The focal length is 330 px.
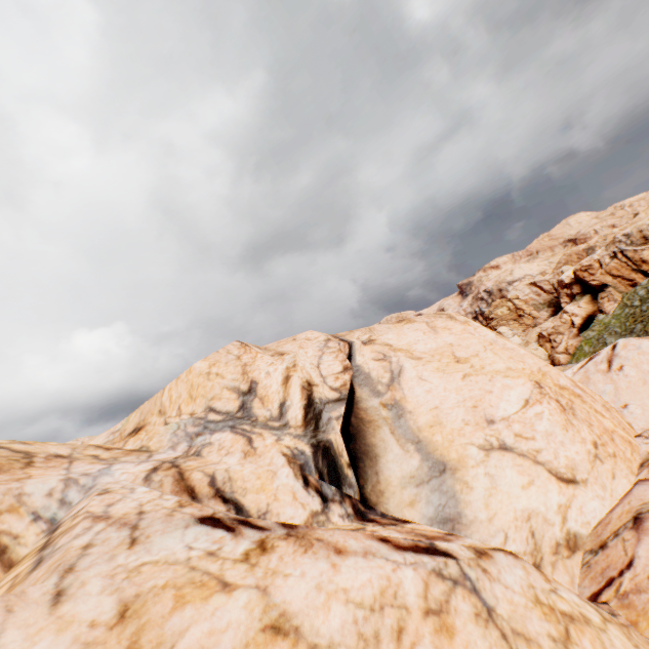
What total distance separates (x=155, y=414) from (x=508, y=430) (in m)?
9.82

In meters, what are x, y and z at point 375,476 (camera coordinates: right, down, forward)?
(1.28, 3.84, 8.22)

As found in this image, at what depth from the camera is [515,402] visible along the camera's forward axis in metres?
10.1

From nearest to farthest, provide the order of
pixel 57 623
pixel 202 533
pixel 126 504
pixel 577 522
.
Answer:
pixel 57 623
pixel 202 533
pixel 126 504
pixel 577 522

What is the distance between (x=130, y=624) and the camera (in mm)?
2685

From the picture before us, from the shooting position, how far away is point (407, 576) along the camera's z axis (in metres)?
3.63

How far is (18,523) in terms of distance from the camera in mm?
4085

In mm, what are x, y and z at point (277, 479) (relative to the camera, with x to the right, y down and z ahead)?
(-880, 2897, 6070)

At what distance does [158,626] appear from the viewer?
2686 millimetres

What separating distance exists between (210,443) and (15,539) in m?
3.32

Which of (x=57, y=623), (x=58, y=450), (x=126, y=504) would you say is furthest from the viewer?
(x=58, y=450)

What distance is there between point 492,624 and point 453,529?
4.66m

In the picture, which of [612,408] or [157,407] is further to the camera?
[612,408]

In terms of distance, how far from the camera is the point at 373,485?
8.01 m

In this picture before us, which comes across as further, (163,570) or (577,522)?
(577,522)

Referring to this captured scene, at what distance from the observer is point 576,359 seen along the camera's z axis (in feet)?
125

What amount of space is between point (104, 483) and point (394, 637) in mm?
4422

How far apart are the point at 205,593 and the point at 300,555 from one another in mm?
1123

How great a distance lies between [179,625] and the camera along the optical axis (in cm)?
271

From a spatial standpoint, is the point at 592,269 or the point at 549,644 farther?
the point at 592,269

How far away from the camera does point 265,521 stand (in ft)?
14.4

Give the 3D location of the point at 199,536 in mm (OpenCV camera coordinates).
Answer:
(-1497, 2548, 3892)

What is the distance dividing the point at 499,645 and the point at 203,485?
445cm
